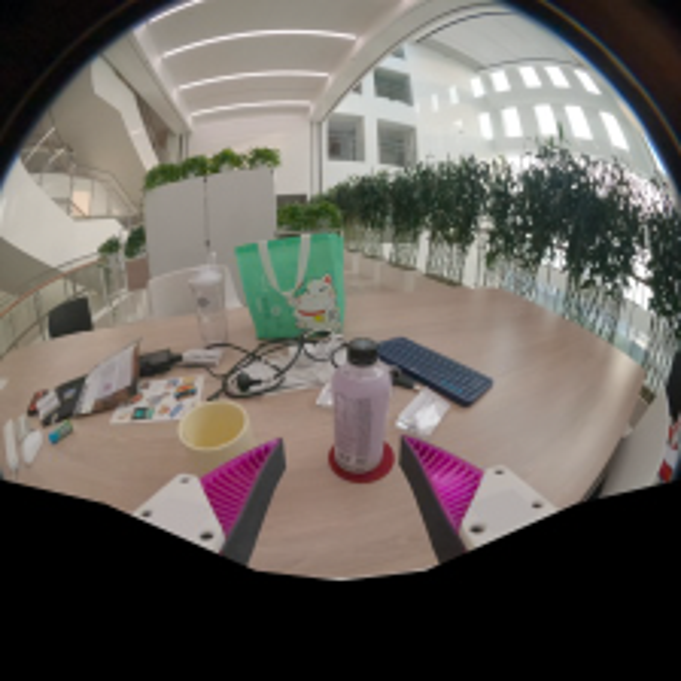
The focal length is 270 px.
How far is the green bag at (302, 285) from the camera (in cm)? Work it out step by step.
Actual size ≈ 24.6 cm
Endpoints: (244, 293), (341, 280)
Size in the image = √((341 − 244)² + (293 − 280)²) = 98 px
Depth = focal length × actual size ÷ size in the image = 270 × 24.6 ÷ 98 = 67.8 cm
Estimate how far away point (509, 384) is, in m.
0.481
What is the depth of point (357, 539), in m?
0.222
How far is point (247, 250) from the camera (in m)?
0.598
